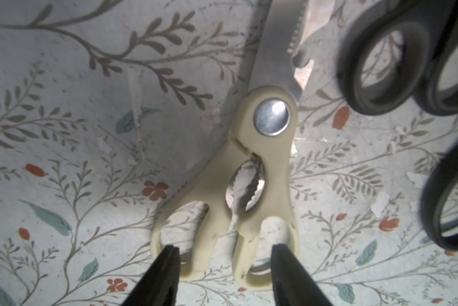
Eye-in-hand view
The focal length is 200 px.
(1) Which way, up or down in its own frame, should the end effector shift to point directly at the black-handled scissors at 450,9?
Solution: Up
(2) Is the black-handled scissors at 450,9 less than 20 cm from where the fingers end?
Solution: Yes
